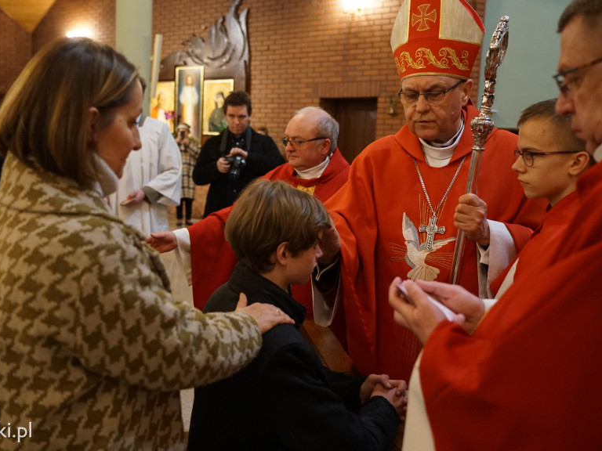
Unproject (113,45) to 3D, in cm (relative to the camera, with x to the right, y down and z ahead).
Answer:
(-417, -402, 1244)

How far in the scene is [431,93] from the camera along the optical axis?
7.85 feet

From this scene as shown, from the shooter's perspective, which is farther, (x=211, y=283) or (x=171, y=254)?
(x=171, y=254)

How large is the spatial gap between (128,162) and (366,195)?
2473 millimetres

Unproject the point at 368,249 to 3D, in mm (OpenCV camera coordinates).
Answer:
(279, 99, 2386)

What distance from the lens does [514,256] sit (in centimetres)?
209

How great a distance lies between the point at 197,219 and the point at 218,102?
2.43 meters

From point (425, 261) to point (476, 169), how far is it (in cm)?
47

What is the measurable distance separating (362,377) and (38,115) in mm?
1211

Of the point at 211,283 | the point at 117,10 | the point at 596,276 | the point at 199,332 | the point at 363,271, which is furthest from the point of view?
the point at 117,10

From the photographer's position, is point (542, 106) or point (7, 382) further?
point (542, 106)

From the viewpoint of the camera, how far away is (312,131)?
323 cm

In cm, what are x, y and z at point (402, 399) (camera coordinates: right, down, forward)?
(29, 51, 168)

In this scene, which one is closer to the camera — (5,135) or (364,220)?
(5,135)

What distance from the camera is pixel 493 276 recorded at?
2088 mm

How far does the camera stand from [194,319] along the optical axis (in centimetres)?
120

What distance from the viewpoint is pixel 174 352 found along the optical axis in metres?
1.12

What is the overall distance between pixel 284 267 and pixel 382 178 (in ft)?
3.62

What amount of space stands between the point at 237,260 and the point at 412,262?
2.96 ft

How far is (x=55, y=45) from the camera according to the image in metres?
1.12

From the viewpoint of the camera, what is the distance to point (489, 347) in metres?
1.07

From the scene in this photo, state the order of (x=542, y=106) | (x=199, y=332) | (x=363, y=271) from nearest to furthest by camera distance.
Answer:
(x=199, y=332) < (x=542, y=106) < (x=363, y=271)

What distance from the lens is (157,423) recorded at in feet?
4.08
